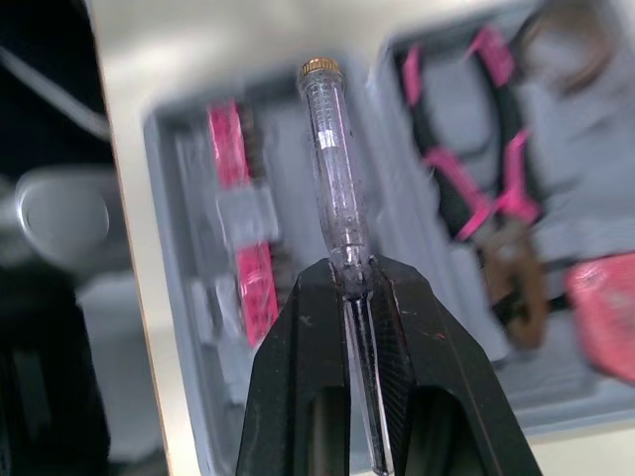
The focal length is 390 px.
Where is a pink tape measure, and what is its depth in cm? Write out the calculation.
Pixel: (605, 316)
Endpoints: (600, 258), (600, 368)
Size in pixels = 368 - 258 = 110 px
Physical size: about 4.8 cm
Distance from the camera = focal length * physical size / size in pixels = 390 * 4.8 / 110 = 17.0 cm
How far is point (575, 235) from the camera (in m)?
0.176
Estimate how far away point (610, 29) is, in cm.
18.8
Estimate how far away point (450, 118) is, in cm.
19.0
